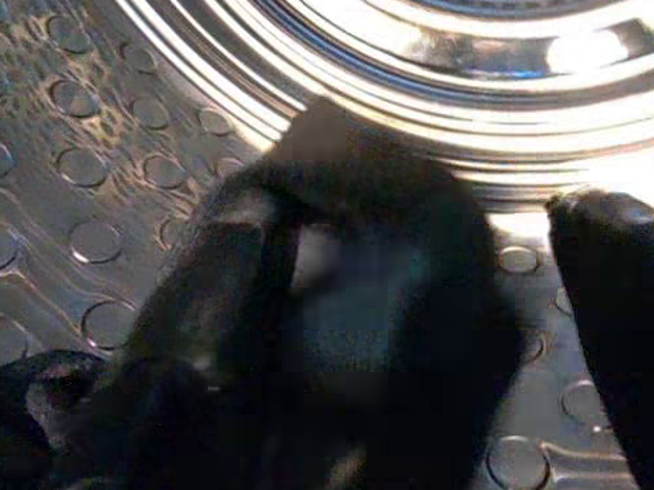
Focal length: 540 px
The distance from the camera to the spot at (x=69, y=276) is 20.3 cm.
The distance from the camera to the spot at (x=137, y=268) is 22.7 cm.
The distance from the camera to the spot at (x=32, y=3) is 29.5 cm.
The distance from the camera to the spot at (x=610, y=236) is 7.6 cm.
